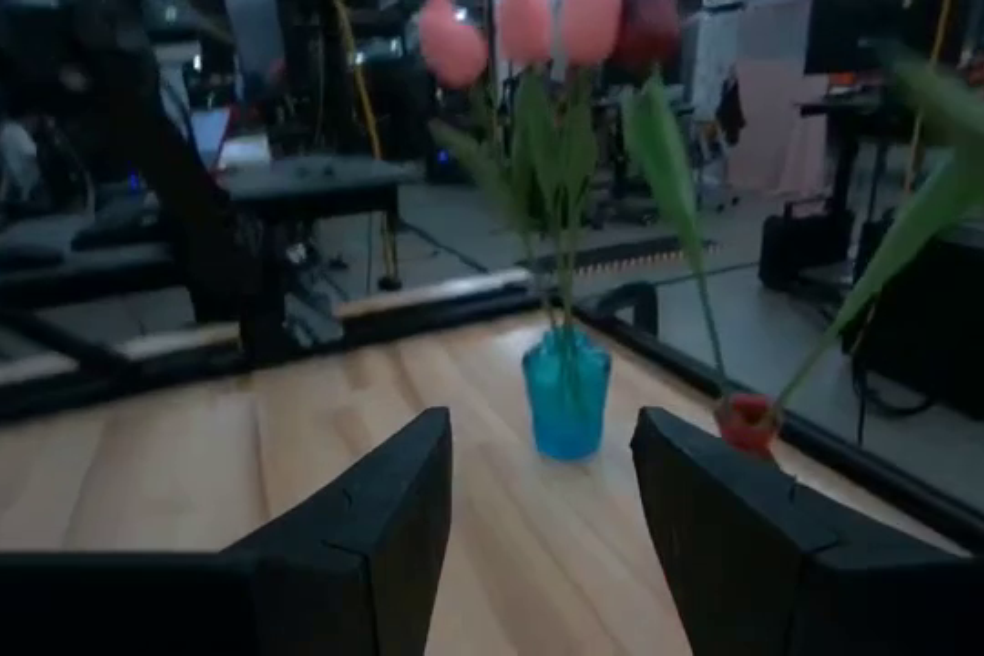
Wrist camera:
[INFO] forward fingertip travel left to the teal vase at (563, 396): 31 cm
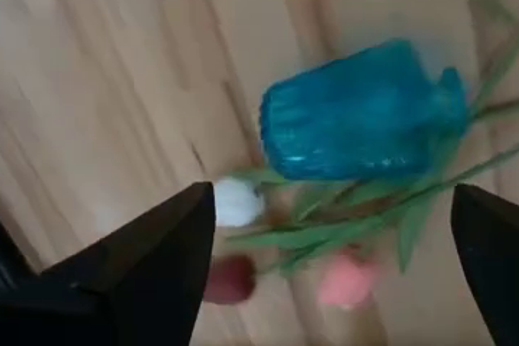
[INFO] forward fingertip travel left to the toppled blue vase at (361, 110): 12 cm
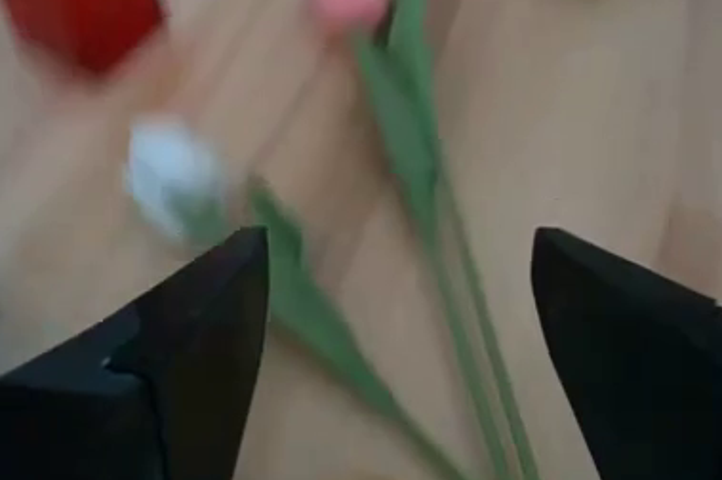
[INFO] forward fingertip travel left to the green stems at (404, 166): 14 cm
